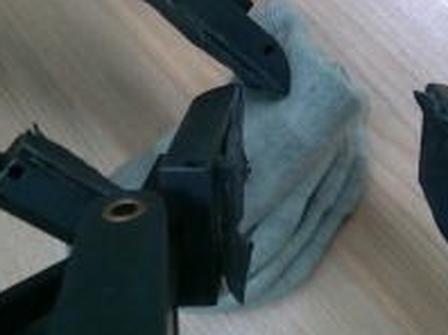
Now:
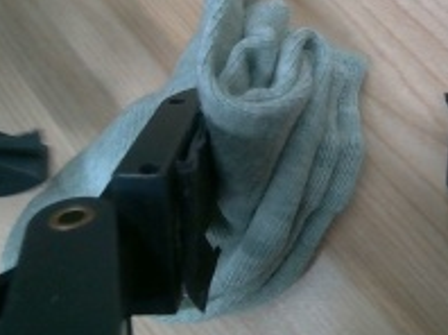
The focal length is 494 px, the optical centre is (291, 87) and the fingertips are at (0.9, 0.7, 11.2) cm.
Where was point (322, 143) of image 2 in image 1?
[341, 151]
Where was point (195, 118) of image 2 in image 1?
[230, 113]
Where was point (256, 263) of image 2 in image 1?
[277, 253]
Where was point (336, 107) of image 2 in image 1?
[351, 127]
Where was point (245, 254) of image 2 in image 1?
[267, 241]
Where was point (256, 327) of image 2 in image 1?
[263, 322]
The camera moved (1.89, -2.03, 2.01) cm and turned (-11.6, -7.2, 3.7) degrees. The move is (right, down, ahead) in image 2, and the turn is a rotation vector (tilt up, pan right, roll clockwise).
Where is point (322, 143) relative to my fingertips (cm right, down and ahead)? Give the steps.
In image 1: (341, 151)
Lens distortion: small
Without the rotation = (341, 151) rotated by (11.6, 7.2, -3.7) degrees = (405, 45)
Disparity in y = 45 - 143 = -98 px
Pixels from centre = 45 - 87 = -42 px
Depth = (focal length · move down - pixels from centre · move ahead) / disparity = (494 · (-2.03) - (-42) · 2.01) / (-98) = (-1002.82 - (-84.42)) / (-98) = -918.4 / (-98) = 9.4 cm
Right of the camera = (x - centre x) · depth / focal length = (322 - 291) · 9.4 / 494 = 0.6 cm
Down from the camera = (y - centre y) · depth / focal length = (143 - 87) · 9.4 / 494 = 1.1 cm
Offset = (right, down, depth) - fingertips = (0.6, 1.1, 9.4) - (0.9, 0.7, 11.2) = (-0.3, 0.4, -1.8) cm
Between the fingers? yes
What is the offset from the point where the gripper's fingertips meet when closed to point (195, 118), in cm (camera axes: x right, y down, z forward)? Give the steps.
In image 1: (230, 113)
Lens distortion: small
Without the rotation = (230, 113) rotated by (11.6, 7.2, -3.7) degrees = (291, 14)
Disparity in y = 14 - 118 = -104 px
Pixels from centre = 14 - 87 = -73 px
Depth = (focal length · move down - pixels from centre · move ahead) / disparity = (494 · (-2.03) - (-73) · 2.01) / (-104) = (-1002.82 - (-146.73)) / (-104) = -856.09 / (-104) = 8.2 cm
Right of the camera = (x - centre x) · depth / focal length = (195 - 291) · 8.2 / 494 = -1.6 cm
Down from the camera = (y - centre y) · depth / focal length = (118 - 87) · 8.2 / 494 = 0.5 cm
Offset = (right, down, depth) - fingertips = (-1.6, 0.5, 8.2) - (0.9, 0.7, 11.2) = (-2.5, -0.2, -3.0) cm
Between the fingers? maybe
